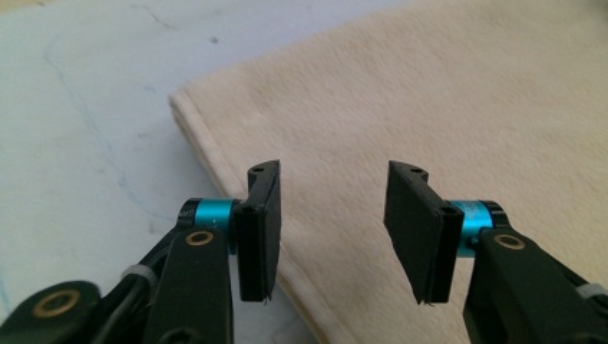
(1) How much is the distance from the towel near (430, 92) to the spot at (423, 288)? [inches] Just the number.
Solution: 5
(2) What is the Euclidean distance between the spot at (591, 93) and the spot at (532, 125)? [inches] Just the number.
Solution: 2
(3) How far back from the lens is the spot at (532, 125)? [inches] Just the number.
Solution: 7
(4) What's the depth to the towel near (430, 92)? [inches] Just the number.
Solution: 7
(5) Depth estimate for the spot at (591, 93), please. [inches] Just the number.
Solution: 7
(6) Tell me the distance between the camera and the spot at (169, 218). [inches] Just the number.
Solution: 5
